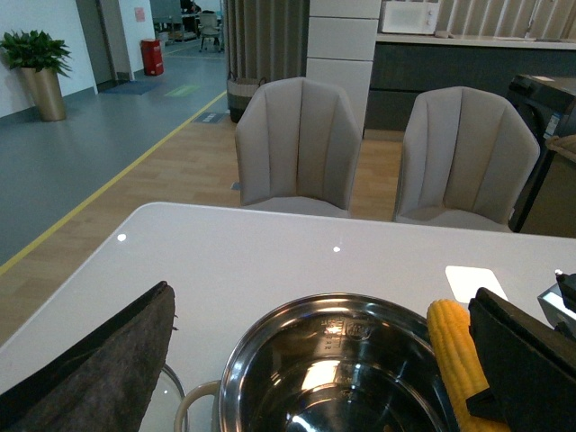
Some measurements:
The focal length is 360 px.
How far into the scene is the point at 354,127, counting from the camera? Maybe 130.6 cm.
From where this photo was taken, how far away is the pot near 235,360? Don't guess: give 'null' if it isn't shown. The camera is 33.4 cm from the pot near 235,360.
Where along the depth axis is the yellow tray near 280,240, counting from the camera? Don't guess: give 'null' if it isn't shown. null
